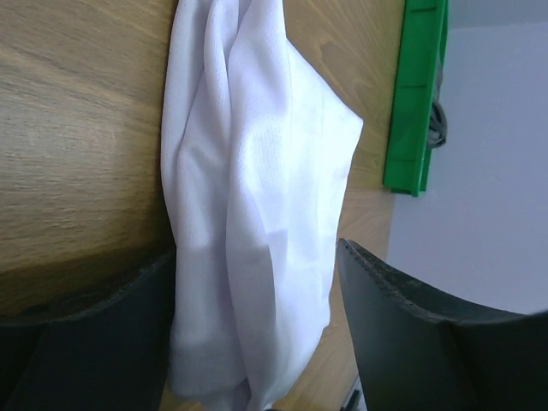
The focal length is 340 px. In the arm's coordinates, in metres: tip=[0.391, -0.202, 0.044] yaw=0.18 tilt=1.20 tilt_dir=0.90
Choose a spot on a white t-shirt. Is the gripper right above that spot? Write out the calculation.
White t-shirt: pixel (257, 197)
Where the gripper would land: (203, 236)
Offset right in the picture ≈ -0.012 m (measured in the arm's xy plane; from this camera angle, the point appears right of the landing spot)
Offset up in the picture ≈ 0.025 m
Picture right, in the arm's axes = (cos(yaw), sin(yaw)) = (cos(0.18), sin(0.18)) = (0.984, 0.179)
Picture up, in the arm's axes = (-sin(yaw), cos(yaw)) = (-0.179, 0.984)
Move = offset right × picture right + offset up × picture up = -0.012 × (0.984, 0.179) + 0.025 × (-0.179, 0.984) = (-0.016, 0.022) m
Goal = tip + move = (0.391, -0.202) + (-0.016, 0.022) = (0.375, -0.180) m
Distance to move = √((-0.016)² + 0.022²) = 0.027 m
Lined up (within 0.02 m)? 0.027 ≥ 0.02, so no
